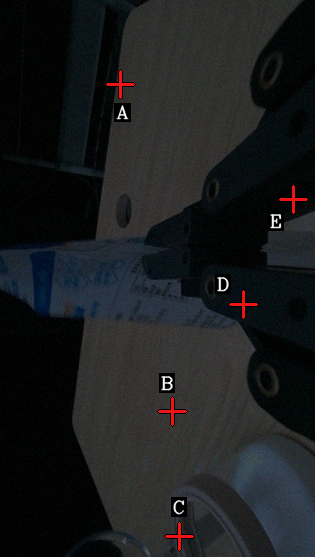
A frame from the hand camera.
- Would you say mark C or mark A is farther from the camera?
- Mark A
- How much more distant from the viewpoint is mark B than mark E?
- 27.8 centimetres
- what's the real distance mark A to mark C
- 50.4 centimetres
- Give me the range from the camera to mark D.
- 6.1 centimetres
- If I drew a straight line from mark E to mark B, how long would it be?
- 33.2 centimetres
